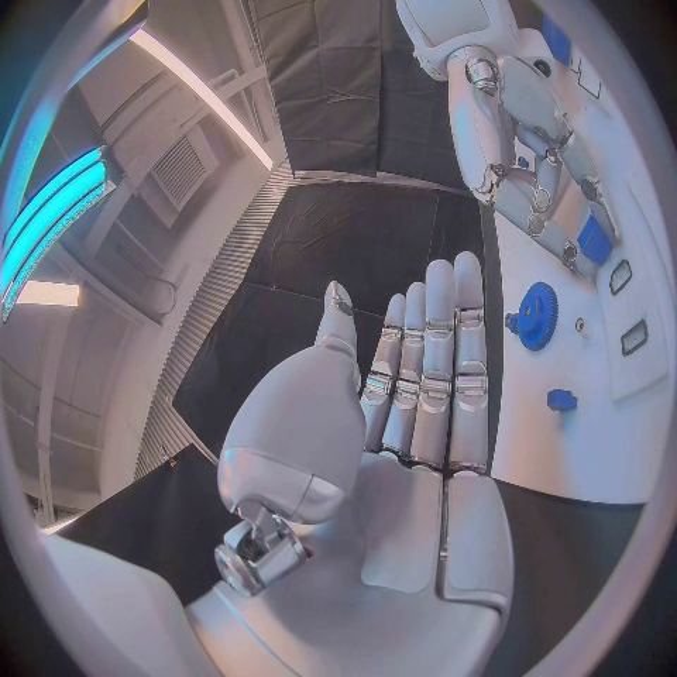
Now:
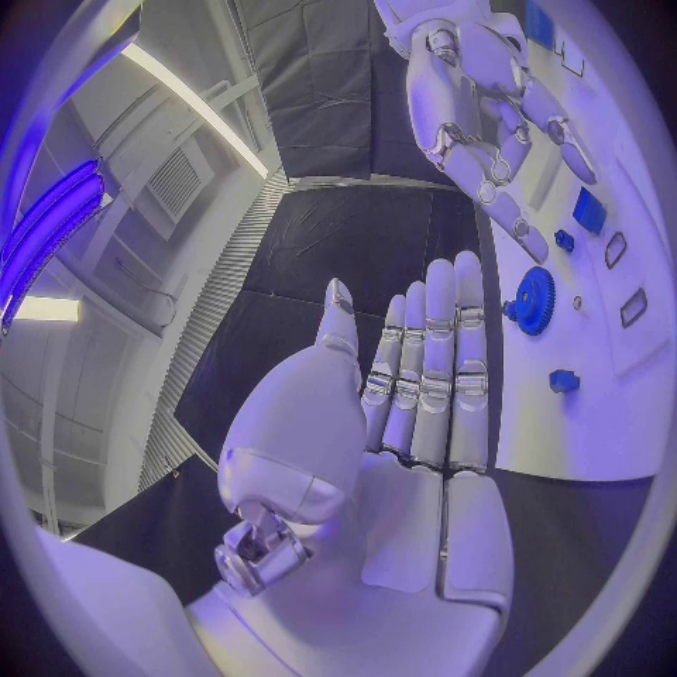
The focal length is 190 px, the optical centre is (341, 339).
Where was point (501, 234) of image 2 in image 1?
[507, 245]
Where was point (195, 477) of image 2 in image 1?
[191, 467]
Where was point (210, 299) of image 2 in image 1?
[212, 289]
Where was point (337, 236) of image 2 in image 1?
[341, 232]
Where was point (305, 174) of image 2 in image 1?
[311, 167]
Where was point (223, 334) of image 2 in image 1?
[223, 325]
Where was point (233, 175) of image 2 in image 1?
[238, 165]
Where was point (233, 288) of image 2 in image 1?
[235, 279]
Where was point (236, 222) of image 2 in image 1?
[239, 212]
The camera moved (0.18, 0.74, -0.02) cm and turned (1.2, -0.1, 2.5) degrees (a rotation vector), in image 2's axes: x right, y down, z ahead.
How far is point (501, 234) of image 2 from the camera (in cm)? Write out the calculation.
Match in image 1: (507, 245)
Lens distortion: too large to triangulate
Estimated depth ≈ 23.5 cm
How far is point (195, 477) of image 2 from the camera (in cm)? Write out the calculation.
Match in image 1: (191, 467)
Lens distortion: too large to triangulate
Estimated depth ≈ 60.0 cm
